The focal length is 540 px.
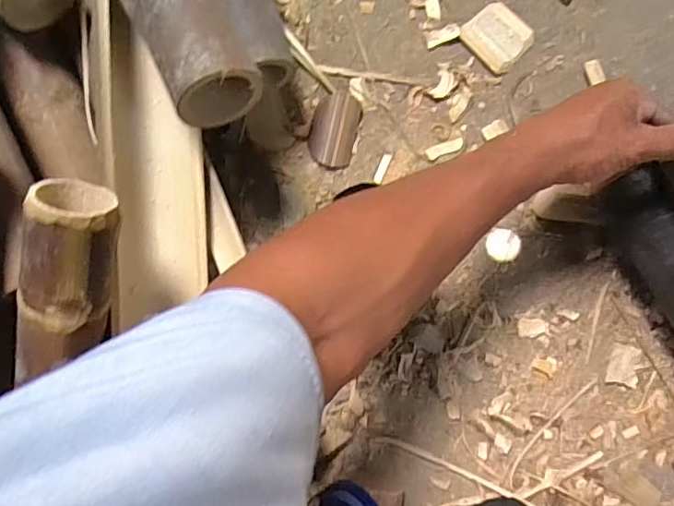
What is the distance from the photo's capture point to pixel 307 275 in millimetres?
253

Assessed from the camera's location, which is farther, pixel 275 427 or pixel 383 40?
pixel 383 40

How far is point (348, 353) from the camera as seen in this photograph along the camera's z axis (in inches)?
10.43

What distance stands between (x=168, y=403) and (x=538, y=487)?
1.469 ft

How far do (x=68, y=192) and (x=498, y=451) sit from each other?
42.2cm

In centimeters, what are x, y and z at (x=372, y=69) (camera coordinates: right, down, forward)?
(3.5, -18.2, 54.1)

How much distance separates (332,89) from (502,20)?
17.8 cm

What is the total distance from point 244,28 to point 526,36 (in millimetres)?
271

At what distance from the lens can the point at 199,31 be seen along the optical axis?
1.215ft

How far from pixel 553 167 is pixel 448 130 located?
0.590 ft

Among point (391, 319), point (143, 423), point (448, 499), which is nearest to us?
point (143, 423)

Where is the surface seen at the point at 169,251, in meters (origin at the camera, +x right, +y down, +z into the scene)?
(-0.144, -0.001, 0.465)

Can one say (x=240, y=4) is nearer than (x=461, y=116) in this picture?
Yes

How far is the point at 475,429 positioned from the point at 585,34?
1.292ft

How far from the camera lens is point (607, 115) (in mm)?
370

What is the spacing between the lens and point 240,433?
6.28 inches

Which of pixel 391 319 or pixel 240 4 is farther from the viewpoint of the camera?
pixel 240 4

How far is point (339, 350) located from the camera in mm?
261

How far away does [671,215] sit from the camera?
435mm

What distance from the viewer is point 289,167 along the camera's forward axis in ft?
1.762

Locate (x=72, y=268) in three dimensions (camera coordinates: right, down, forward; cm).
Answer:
(-17.1, 1.0, 35.1)

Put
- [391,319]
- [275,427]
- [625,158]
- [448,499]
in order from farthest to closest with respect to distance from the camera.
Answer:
[448,499]
[625,158]
[391,319]
[275,427]

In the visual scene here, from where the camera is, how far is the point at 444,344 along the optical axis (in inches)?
20.18
